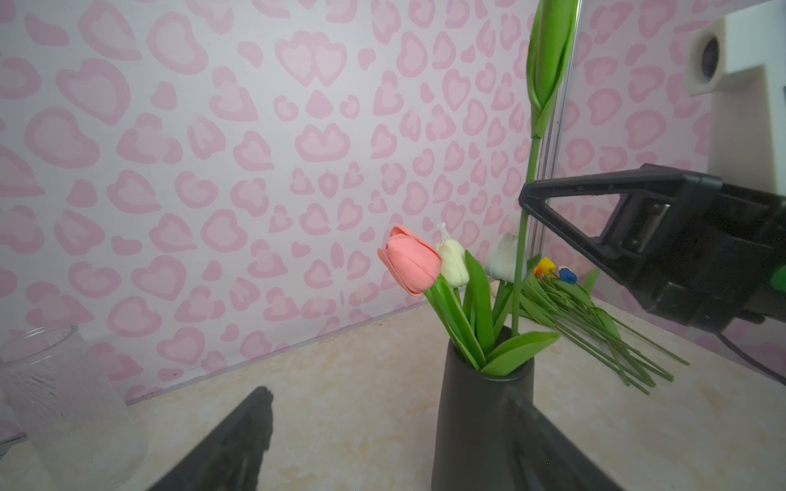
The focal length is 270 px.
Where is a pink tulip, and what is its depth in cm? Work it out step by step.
Pixel: (410, 258)
Endpoints: (388, 242), (434, 281)
Apparent size = sqrt((434 - 388)**2 + (281 - 242)**2) = 60 px
Real size ~ 4.1 cm
Distance from the camera = focal length * real size / apparent size = 270 * 4.1 / 60 = 18.4 cm
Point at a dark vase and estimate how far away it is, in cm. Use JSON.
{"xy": [470, 457], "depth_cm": 24.0}
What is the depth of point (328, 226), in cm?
56.0
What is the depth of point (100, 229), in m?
0.412
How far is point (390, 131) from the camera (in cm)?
56.1
